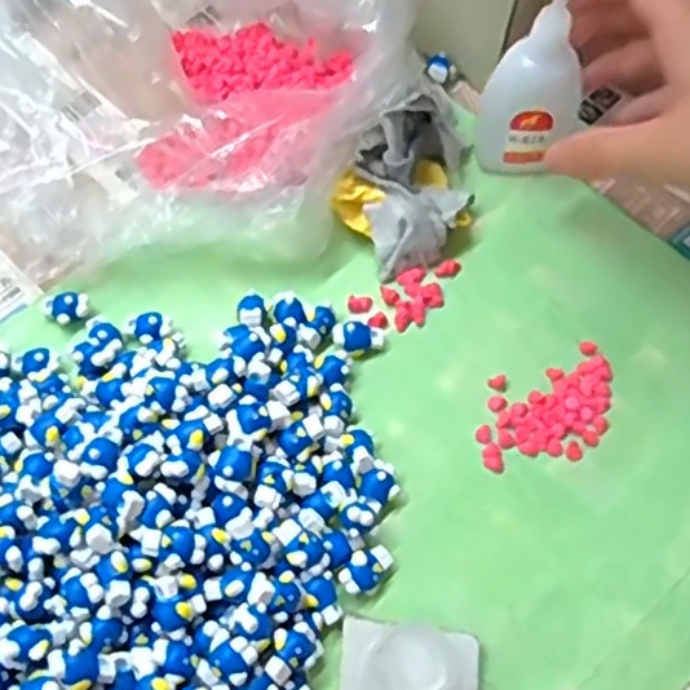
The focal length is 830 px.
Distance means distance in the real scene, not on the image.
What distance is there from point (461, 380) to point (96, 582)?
6.82 inches

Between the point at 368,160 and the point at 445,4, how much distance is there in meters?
0.095

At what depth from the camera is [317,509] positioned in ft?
1.046

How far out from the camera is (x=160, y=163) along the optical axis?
0.408 meters

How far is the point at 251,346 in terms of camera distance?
34.2 centimetres

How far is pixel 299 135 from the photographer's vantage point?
35.6cm

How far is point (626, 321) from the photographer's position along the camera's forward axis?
0.379m

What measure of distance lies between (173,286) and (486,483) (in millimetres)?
166

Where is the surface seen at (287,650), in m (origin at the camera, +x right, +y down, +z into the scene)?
(-0.020, 0.107, 0.284)

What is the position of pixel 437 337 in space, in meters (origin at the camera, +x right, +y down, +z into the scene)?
(0.041, -0.003, 0.373)

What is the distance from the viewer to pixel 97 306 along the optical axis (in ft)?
1.221

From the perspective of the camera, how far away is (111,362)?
340 mm

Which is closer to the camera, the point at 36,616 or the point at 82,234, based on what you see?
the point at 36,616

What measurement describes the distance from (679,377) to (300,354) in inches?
6.42

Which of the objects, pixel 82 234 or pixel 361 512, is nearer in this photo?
pixel 361 512

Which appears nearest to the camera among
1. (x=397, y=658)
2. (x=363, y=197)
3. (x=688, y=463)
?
(x=397, y=658)

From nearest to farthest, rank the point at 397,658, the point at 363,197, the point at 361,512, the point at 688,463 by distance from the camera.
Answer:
1. the point at 397,658
2. the point at 361,512
3. the point at 688,463
4. the point at 363,197

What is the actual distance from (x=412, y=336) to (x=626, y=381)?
0.305ft

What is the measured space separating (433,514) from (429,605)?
0.036 metres

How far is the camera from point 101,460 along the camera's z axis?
0.301 m

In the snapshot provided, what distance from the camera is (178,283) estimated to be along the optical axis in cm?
38.1

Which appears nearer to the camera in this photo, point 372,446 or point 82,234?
point 372,446

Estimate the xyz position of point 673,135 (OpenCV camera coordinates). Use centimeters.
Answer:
(12.1, -7.7, 32.1)
